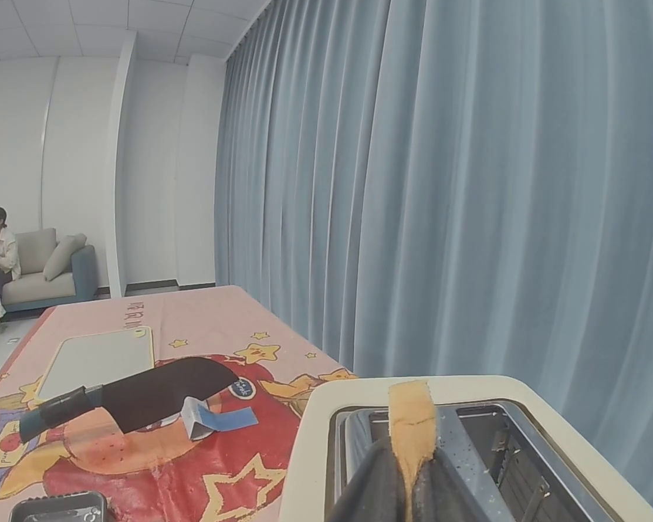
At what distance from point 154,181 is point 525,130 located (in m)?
3.992

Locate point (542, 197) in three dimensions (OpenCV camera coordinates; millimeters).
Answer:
(497, -164, 596)

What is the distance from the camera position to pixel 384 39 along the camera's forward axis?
1074mm

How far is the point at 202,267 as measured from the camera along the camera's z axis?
12.550 feet

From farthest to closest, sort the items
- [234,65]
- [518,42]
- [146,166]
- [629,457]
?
[146,166], [234,65], [518,42], [629,457]

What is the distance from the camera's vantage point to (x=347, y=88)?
125.5cm

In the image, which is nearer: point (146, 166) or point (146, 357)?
point (146, 357)

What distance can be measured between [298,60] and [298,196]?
2.844 ft

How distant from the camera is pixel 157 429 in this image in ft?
1.075

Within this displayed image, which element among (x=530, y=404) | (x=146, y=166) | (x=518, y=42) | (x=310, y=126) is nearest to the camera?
(x=530, y=404)

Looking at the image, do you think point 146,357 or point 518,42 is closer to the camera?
point 146,357

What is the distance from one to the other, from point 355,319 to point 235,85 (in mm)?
3035

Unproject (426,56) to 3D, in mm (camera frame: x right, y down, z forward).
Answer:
(290, -687, 871)

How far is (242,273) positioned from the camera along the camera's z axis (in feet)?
9.141

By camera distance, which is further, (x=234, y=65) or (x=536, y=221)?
(x=234, y=65)

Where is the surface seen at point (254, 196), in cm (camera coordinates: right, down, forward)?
(-55.1, -48.9, 236.2)

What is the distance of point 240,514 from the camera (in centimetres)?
21.9

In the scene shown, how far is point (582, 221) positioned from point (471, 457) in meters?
0.676

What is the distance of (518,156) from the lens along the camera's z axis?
65.1 cm

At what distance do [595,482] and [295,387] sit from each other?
1.328ft

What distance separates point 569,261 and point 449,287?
1.181ft

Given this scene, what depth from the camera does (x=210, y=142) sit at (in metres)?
3.653

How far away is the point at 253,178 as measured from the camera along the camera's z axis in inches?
94.13
